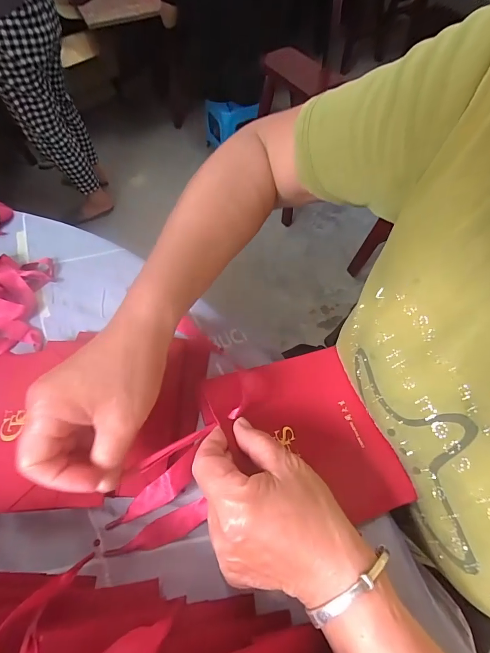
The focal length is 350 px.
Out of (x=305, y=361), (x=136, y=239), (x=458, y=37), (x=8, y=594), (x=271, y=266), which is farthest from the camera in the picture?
(x=136, y=239)

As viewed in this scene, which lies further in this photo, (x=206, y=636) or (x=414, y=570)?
(x=414, y=570)

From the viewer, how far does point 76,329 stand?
0.381 meters

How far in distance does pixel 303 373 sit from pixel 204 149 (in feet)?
6.397

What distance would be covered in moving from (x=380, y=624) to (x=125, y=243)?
197.9 cm

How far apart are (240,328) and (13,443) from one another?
4.188ft

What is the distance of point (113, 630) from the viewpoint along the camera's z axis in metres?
0.190

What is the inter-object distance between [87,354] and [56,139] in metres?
1.686

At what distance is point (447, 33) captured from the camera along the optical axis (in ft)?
0.666

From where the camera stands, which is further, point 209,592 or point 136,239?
point 136,239

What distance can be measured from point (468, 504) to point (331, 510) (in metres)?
0.093

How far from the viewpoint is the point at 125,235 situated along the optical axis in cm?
191.2

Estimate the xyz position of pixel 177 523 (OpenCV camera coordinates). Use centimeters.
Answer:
(-5.3, 15.4, 27.7)

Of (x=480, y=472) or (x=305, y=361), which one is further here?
(x=305, y=361)

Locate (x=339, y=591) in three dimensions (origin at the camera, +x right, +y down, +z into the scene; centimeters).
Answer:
(5.1, 14.4, 19.2)

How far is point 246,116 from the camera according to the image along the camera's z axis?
68.03 inches

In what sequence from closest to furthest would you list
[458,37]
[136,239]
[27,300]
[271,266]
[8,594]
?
[458,37] → [8,594] → [27,300] → [271,266] → [136,239]

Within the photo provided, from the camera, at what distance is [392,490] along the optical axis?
27.3 centimetres

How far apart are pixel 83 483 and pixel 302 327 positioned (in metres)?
1.221

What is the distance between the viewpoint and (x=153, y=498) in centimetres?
26.8

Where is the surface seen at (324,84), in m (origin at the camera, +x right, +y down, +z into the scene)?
(0.395, -1.195, 1.750)

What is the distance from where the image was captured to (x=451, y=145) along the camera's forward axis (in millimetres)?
201

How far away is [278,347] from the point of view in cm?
134.3
